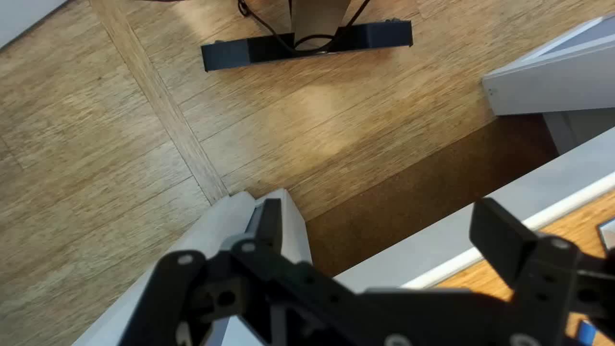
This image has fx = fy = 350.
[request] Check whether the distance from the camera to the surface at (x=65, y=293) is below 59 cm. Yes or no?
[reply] No.
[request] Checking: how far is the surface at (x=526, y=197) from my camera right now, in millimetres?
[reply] 569
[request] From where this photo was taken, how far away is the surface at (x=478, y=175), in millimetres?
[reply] 1306
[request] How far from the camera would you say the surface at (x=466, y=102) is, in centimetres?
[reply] 125.6
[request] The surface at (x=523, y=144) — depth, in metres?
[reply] 1.300
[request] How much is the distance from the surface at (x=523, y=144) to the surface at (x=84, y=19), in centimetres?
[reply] 157.6
